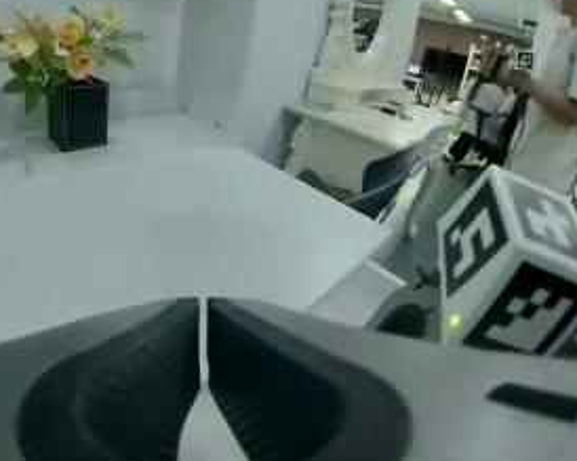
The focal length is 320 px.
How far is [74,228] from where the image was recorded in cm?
33.6

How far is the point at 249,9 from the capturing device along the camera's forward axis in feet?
1.66

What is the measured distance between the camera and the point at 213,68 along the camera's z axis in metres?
0.62

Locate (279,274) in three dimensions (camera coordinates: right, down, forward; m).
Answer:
(-0.010, 0.052, 0.386)

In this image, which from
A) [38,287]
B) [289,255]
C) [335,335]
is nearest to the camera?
[335,335]

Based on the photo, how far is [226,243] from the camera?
0.40 metres

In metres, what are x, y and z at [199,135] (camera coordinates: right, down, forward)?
(-0.193, -0.205, 0.657)

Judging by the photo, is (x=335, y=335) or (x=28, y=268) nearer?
(x=335, y=335)

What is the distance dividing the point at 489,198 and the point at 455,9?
588.6cm

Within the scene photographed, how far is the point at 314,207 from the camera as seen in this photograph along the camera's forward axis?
539 mm

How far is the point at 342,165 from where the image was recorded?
3.752 feet

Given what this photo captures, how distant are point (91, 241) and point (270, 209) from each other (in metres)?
0.27

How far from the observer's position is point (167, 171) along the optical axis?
0.51 meters

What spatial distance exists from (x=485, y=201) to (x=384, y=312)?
14.2 cm

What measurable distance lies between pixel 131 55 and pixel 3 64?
291 millimetres

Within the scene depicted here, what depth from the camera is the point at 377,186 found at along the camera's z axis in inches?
42.35

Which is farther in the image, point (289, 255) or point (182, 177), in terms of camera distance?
point (182, 177)

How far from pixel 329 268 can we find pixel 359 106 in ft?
3.60

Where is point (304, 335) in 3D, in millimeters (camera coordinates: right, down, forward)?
(5, 29, 91)

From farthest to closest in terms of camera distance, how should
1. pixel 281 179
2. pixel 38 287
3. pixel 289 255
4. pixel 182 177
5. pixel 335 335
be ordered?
pixel 281 179 → pixel 182 177 → pixel 289 255 → pixel 38 287 → pixel 335 335

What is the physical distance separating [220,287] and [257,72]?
82.1cm

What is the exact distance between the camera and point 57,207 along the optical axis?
351 millimetres

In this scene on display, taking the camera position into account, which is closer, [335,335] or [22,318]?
[335,335]
